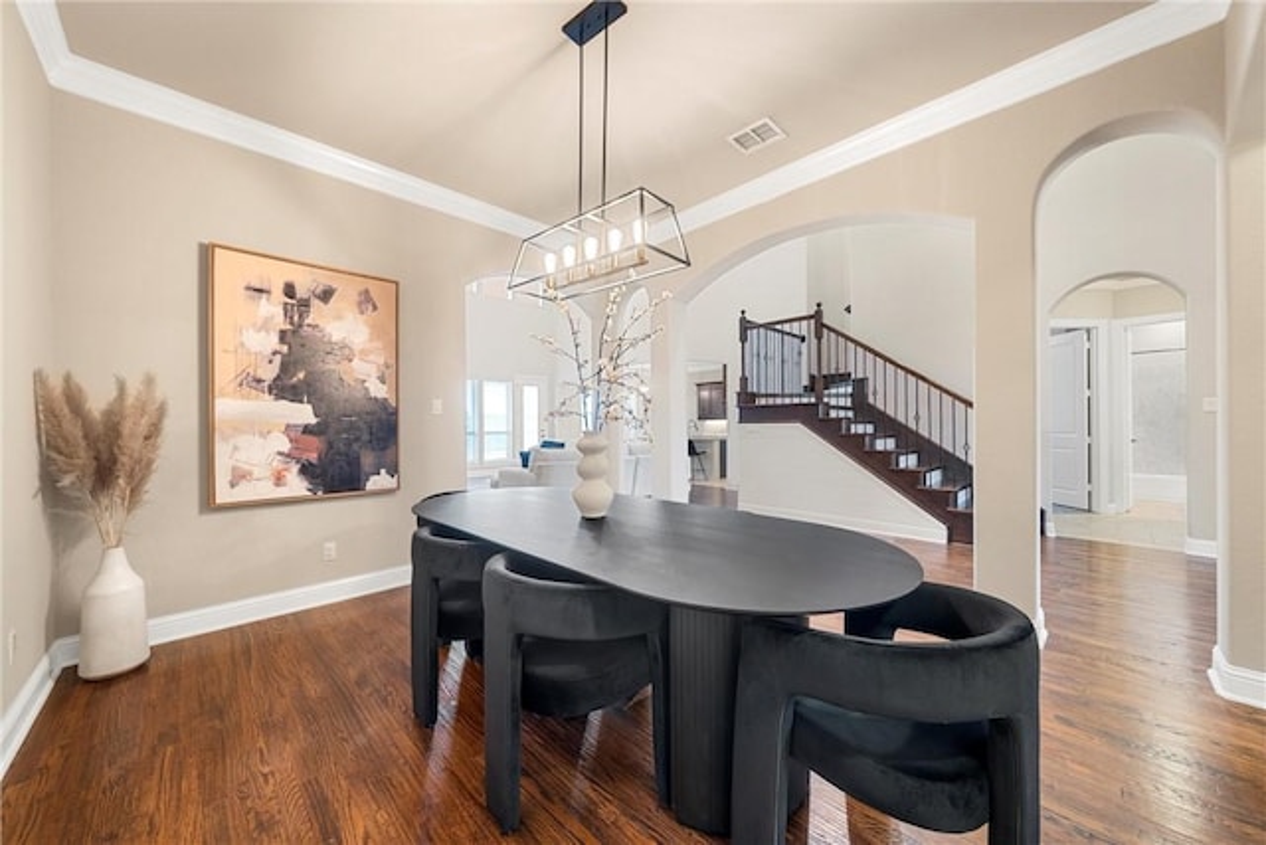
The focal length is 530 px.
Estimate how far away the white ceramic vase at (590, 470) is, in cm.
218.2
